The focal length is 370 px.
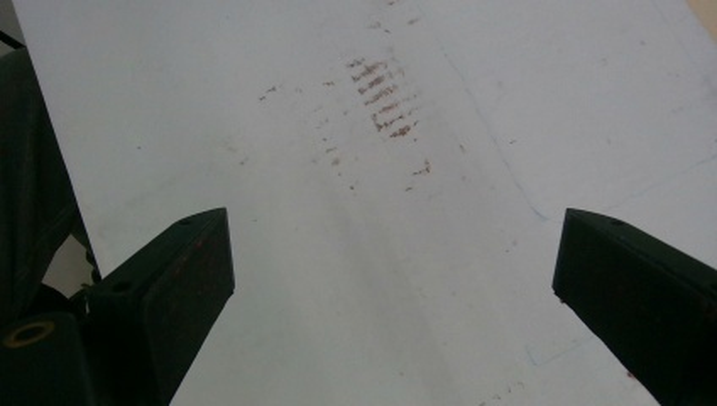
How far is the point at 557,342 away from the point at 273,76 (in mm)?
284

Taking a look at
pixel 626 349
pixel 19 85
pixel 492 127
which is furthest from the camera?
pixel 19 85

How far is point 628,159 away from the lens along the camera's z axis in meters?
0.278

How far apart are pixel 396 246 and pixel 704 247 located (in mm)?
225

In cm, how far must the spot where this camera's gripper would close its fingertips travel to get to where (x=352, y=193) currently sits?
15.9

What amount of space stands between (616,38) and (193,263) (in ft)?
1.184

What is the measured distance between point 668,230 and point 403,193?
198 mm

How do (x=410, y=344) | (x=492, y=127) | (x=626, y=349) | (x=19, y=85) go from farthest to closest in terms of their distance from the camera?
1. (x=19, y=85)
2. (x=492, y=127)
3. (x=410, y=344)
4. (x=626, y=349)

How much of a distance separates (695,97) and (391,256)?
0.895ft

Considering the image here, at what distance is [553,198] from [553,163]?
27 millimetres

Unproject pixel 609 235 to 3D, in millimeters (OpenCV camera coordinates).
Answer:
(55, 7, 80)

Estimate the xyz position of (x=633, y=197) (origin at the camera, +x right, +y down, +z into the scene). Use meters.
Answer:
(0.206, -0.004, 0.273)

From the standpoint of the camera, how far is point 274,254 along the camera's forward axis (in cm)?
26.2

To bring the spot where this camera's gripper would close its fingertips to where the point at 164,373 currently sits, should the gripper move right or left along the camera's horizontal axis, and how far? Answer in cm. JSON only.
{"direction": "left", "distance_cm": 4.3}

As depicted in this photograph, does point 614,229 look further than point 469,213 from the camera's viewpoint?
No

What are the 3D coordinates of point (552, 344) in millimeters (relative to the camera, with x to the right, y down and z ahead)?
(134, 98, 253)

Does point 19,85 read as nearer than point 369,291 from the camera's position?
No

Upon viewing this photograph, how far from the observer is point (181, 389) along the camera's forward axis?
0.804 ft

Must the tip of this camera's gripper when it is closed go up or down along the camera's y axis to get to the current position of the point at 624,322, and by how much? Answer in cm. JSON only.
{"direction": "down", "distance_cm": 1.9}

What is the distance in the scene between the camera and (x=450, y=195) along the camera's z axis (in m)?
0.271

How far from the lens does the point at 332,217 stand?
0.875 feet

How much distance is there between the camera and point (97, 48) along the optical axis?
0.948 feet

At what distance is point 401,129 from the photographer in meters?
0.279

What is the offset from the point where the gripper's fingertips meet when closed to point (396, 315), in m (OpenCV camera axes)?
(0.018, 0.072, 0.143)

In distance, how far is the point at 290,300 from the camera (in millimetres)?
256

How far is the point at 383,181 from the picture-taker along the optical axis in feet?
0.892
